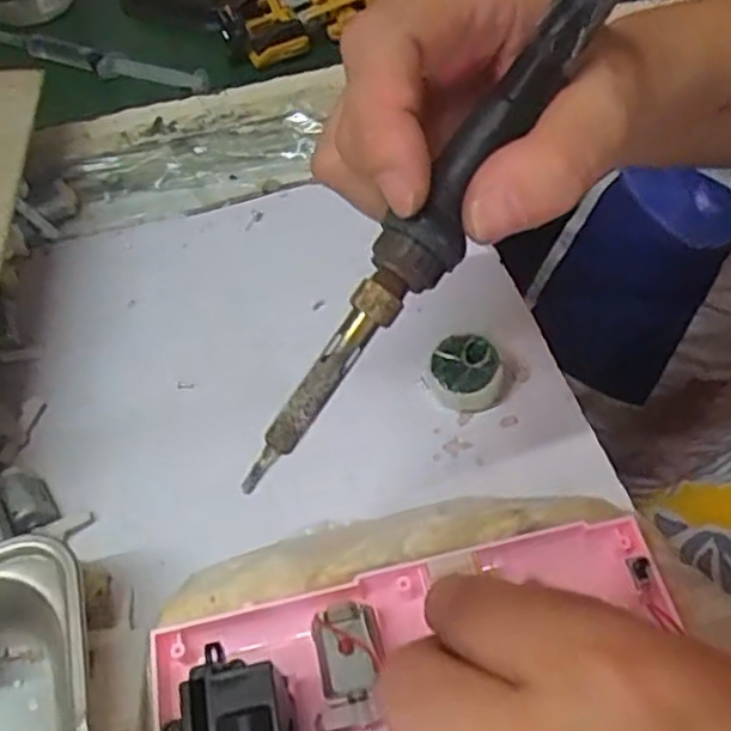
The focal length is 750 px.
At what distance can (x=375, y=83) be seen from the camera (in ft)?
0.571

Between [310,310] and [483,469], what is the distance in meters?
0.117

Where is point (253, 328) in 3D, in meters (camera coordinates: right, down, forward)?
(-0.055, -0.019, 0.369)

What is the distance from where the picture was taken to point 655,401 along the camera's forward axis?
709mm

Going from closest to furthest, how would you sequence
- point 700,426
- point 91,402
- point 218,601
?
point 218,601, point 91,402, point 700,426

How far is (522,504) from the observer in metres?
0.262

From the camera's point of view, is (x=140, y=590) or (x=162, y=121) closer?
(x=140, y=590)

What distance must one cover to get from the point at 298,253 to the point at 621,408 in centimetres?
46.7

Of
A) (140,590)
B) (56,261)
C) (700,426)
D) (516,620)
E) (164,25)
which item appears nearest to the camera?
(516,620)

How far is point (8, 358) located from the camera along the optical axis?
352mm

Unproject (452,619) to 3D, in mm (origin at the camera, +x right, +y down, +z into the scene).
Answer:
(22, 63, 190)

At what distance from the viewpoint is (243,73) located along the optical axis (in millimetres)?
485

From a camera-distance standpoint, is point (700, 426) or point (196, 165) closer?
point (196, 165)

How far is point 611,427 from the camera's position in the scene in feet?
2.541

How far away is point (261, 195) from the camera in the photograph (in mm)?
415

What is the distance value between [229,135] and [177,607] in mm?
272

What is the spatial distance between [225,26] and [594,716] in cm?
45.7

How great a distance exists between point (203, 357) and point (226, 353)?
0.011 m

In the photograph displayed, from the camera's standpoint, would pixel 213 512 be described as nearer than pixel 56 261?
Yes

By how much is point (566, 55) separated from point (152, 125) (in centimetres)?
30.5

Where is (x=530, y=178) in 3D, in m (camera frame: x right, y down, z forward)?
(0.041, -0.046, 0.182)

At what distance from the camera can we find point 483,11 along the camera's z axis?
188 millimetres

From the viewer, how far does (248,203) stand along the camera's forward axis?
41.0 centimetres
